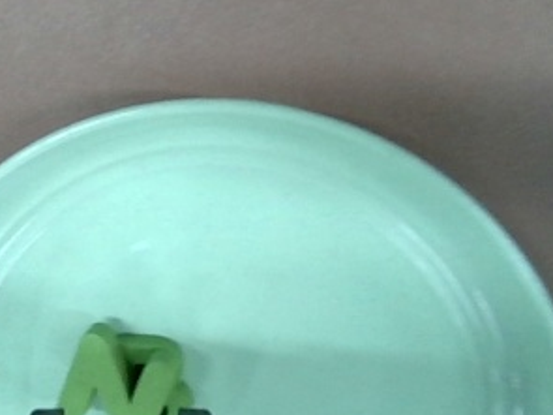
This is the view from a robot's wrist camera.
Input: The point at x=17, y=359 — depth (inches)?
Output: 8.7 inches
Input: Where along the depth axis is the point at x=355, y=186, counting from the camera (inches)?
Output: 8.2 inches
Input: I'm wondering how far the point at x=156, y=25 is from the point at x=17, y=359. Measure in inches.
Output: 4.4 inches
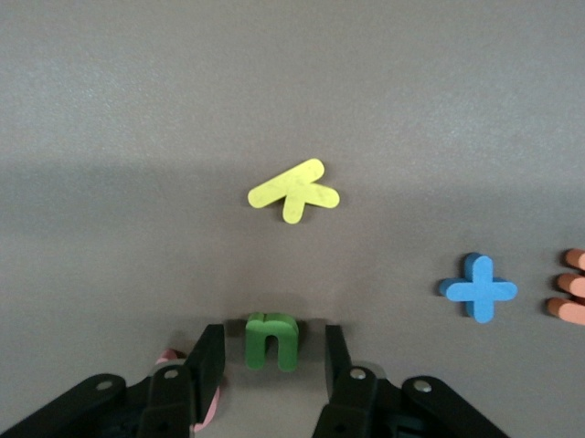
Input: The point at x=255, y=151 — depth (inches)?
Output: 5.9 inches
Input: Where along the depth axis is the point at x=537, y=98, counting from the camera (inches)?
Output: 5.7 inches
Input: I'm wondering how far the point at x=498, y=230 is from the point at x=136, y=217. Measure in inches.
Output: 6.2 inches
